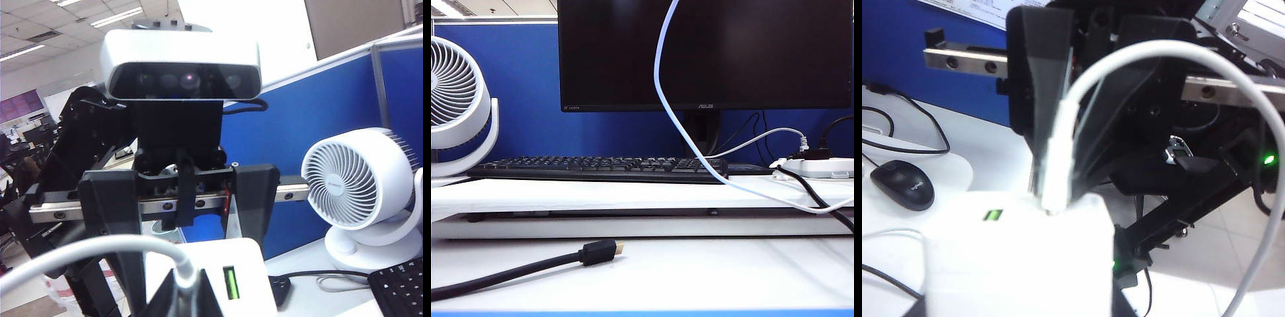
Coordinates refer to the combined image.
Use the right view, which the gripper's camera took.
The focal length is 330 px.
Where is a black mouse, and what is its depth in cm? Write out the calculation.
Pixel: (902, 183)
Endpoints: (883, 164), (930, 205)
Apparent span = √((930 - 883)² + (205 - 164)²) = 62 px
Real span ≈ 10.3 cm
Depth = focal length × real span / apparent span = 330 × 10.3 / 62 = 54.8 cm
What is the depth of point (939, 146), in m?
0.700
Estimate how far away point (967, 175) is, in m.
0.611
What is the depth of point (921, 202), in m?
0.521
